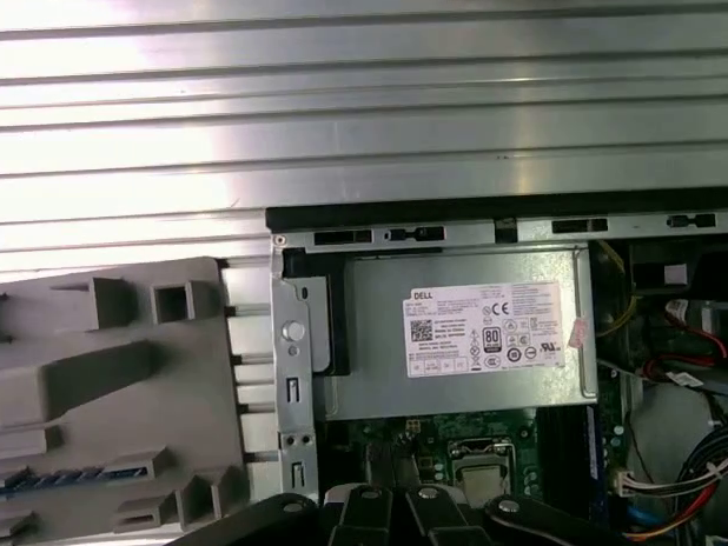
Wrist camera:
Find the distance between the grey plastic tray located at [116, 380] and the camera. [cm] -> Approx. 31.6 centimeters
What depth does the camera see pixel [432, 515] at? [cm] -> Approx. 10.0 centimeters
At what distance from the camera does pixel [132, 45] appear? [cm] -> Approx. 38.4 centimeters
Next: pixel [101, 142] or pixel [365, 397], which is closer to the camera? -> Pixel [365, 397]
